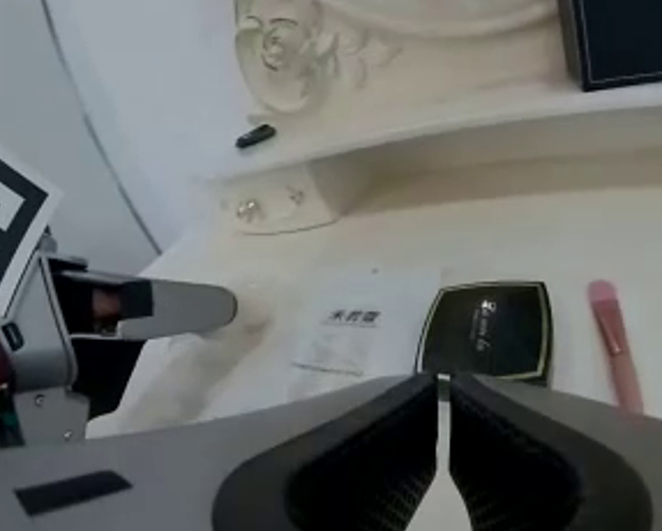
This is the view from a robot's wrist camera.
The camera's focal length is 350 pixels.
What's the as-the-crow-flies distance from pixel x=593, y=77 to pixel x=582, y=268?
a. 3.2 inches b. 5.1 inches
b. 5.1 inches
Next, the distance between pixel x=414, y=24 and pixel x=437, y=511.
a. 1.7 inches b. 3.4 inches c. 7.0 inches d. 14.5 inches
d. 14.5 inches
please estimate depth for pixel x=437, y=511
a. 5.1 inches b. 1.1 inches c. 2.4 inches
a. 5.1 inches
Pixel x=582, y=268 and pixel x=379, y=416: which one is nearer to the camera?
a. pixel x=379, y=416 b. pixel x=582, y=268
a. pixel x=379, y=416
